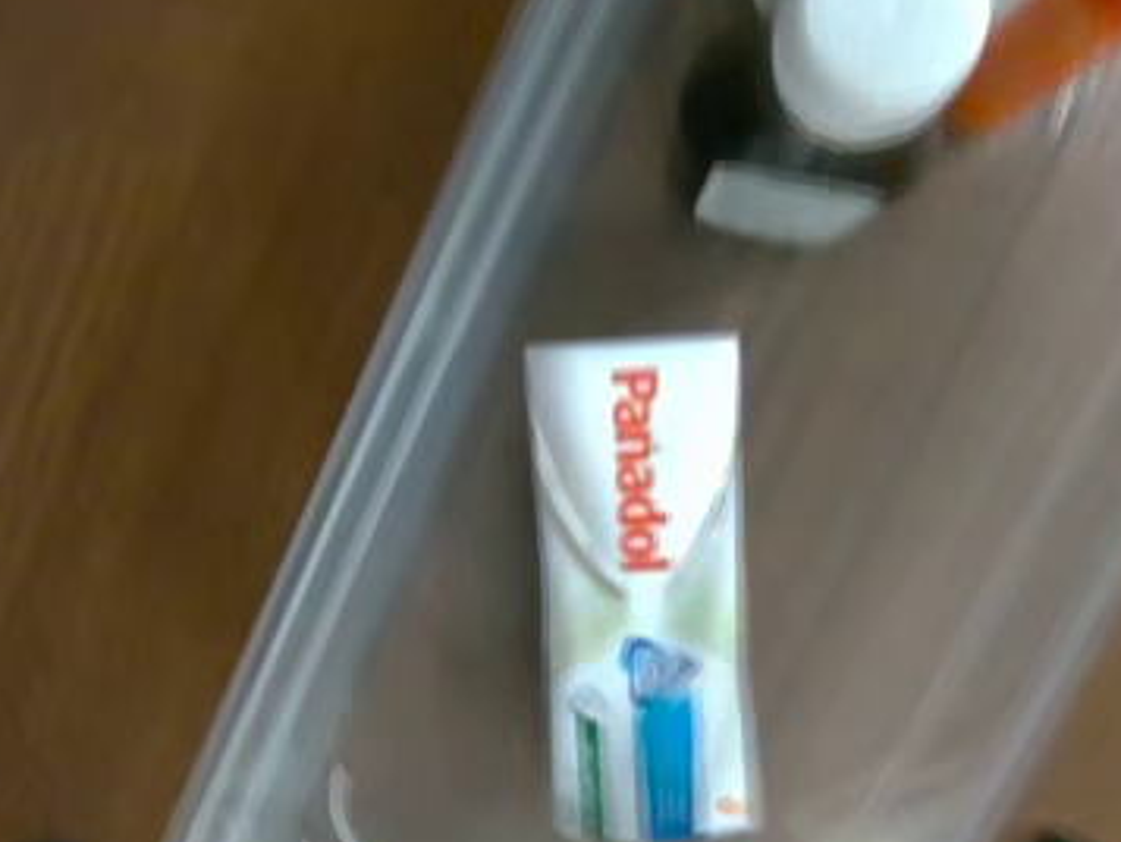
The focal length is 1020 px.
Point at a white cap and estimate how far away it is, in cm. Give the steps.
Position in the image: (883, 20)
Edges: (774, 53), (978, 53)
Apparent span = 978 - 774 = 204 px
Real span ≈ 3.0 cm
Depth = focal length × real span / apparent span = 1020 × 3.0 / 204 = 15.0 cm
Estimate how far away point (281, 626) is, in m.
0.283
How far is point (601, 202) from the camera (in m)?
0.267
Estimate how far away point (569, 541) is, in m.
0.243
